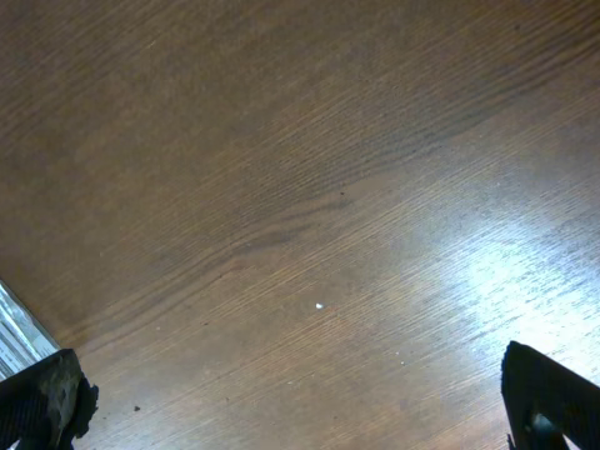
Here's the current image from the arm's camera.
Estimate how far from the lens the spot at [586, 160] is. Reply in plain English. Depth: 0.305 metres.
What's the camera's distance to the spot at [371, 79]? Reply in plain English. Roughly 0.285 metres.
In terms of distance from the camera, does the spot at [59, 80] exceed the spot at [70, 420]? Yep
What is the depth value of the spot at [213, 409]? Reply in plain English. Somewhere near 0.342 metres.
